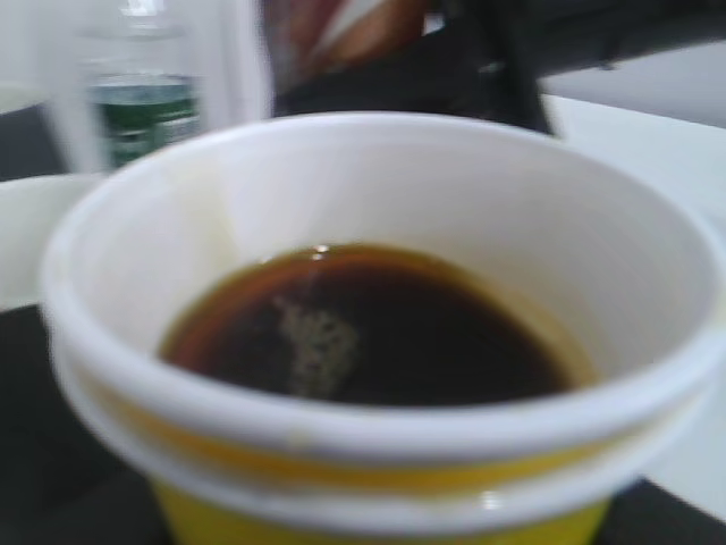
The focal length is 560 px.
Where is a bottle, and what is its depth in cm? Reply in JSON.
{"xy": [137, 51], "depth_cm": 33.0}
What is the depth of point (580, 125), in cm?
58.8
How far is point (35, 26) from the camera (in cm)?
36.2
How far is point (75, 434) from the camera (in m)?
0.138
